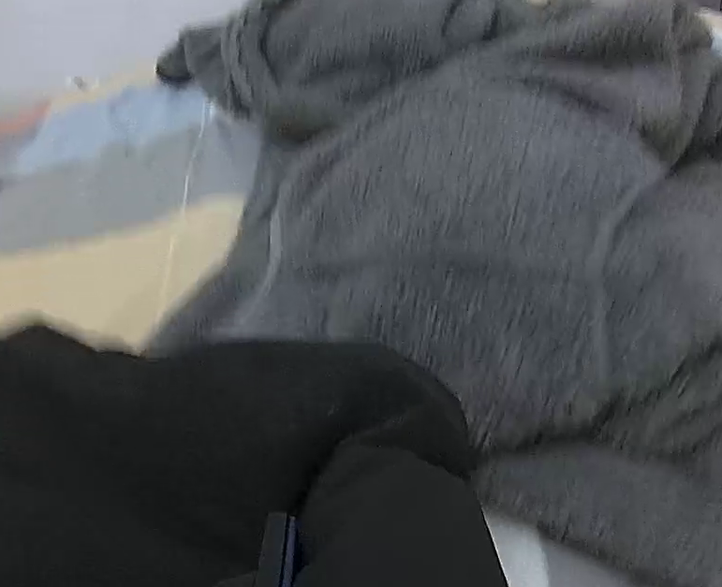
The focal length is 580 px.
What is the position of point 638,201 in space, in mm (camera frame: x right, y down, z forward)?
(117, -42, 224)

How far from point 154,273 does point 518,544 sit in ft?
0.924

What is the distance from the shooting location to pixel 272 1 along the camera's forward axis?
1.515ft

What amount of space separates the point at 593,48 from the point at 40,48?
1.625 m

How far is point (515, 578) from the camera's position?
19.5 cm

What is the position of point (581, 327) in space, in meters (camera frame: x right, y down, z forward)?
(0.081, 0.010, 0.202)

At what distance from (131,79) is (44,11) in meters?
1.017

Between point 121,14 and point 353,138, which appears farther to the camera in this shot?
point 121,14

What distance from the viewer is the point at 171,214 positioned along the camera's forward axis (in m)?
0.419

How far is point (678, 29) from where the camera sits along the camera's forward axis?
0.332 meters

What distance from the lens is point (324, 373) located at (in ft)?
0.472

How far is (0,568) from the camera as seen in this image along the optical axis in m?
0.121

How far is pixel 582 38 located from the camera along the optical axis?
312 millimetres

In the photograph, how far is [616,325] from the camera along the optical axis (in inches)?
7.77

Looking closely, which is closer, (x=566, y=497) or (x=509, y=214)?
(x=566, y=497)

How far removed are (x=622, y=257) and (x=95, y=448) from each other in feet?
0.633

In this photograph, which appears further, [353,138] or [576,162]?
[353,138]

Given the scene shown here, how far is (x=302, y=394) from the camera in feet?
0.458

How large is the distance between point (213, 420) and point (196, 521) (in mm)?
27

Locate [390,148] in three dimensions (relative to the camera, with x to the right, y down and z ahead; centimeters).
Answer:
(1.5, -7.3, 28.4)

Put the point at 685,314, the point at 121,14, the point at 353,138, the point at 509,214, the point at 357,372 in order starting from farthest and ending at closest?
1. the point at 121,14
2. the point at 353,138
3. the point at 509,214
4. the point at 685,314
5. the point at 357,372

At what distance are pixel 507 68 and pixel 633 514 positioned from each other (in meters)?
0.237

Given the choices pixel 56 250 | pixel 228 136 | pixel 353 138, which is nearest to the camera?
pixel 353 138
